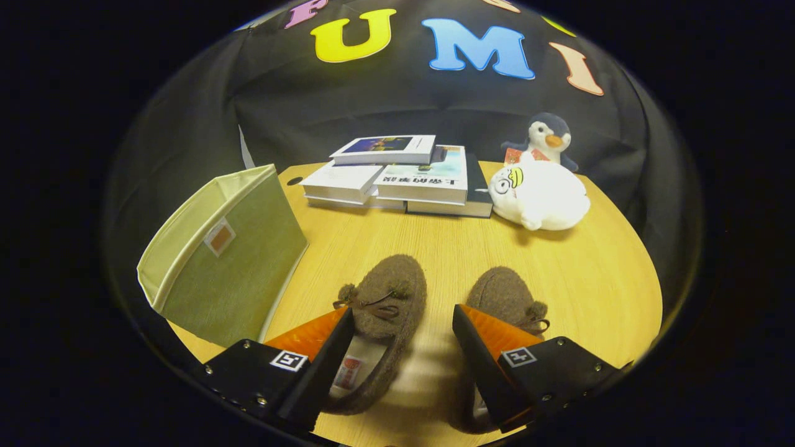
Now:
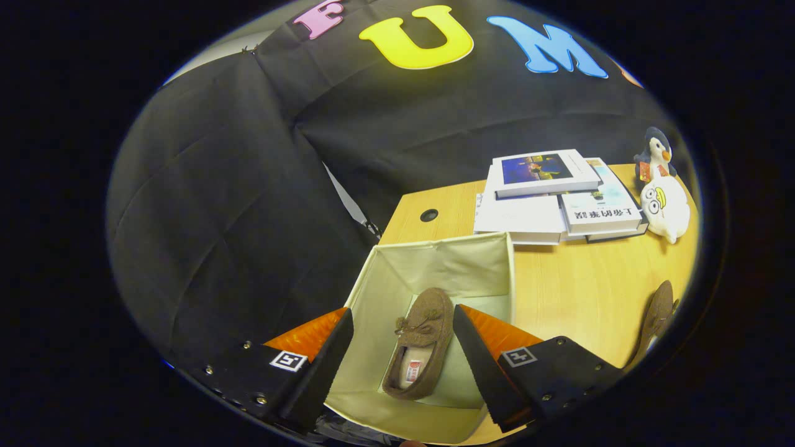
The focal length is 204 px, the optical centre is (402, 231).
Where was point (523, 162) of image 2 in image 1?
[374, 141]
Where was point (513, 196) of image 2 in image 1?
[346, 164]
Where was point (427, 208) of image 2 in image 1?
[296, 176]
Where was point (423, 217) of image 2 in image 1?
[290, 182]
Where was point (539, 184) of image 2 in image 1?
[366, 153]
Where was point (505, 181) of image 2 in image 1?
[344, 151]
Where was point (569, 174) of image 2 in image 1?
[402, 148]
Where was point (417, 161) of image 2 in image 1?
[307, 138]
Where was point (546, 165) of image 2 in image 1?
[391, 143]
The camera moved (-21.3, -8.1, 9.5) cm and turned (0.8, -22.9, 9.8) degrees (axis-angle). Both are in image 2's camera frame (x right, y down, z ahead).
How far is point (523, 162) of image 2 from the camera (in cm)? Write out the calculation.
Match in image 1: (374, 141)
Lens distortion: too large to triangulate
Estimated depth ≈ 40.5 cm
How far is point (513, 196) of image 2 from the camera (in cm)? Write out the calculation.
Match in image 1: (346, 164)
Lens distortion: too large to triangulate
Estimated depth ≈ 37.9 cm
